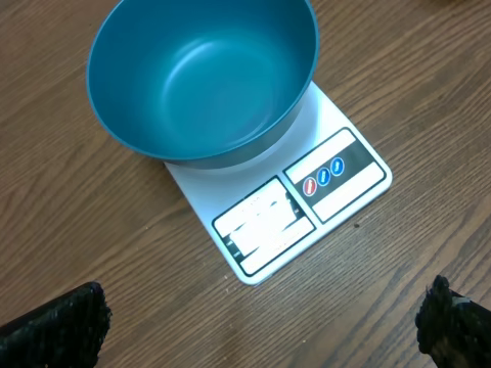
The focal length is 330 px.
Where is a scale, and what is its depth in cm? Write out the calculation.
Location: (270, 202)
Edge pixels: (206, 227), (355, 128)
Apparent span = sqrt((355 - 206)**2 + (227 - 128)**2) = 179 px
Physical span ~ 15.1 cm
Distance from the camera = focal length * physical span / apparent span = 330 * 15.1 / 179 = 27.8 cm
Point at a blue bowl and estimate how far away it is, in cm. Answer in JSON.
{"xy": [202, 64], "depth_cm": 30.2}
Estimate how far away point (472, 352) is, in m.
0.08
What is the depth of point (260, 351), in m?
0.26
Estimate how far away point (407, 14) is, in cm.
33.7
